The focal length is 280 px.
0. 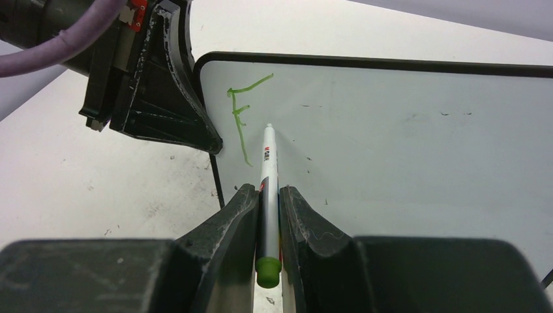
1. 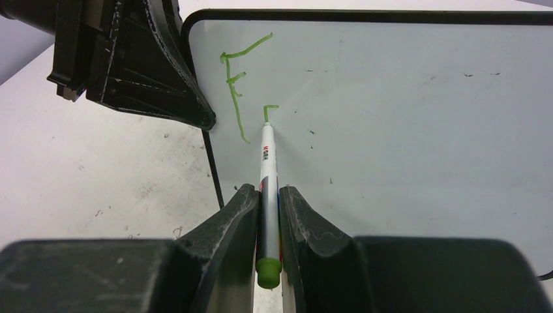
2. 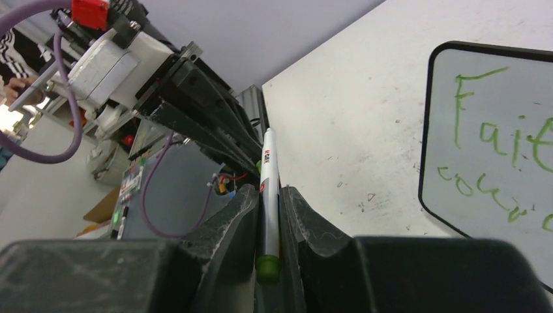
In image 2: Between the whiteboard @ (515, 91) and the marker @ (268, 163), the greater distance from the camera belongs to the whiteboard.
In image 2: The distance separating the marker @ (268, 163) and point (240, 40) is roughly 63.8 cm.
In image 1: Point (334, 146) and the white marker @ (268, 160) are 6.1 cm apart.
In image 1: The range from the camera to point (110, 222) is 35.0 cm.
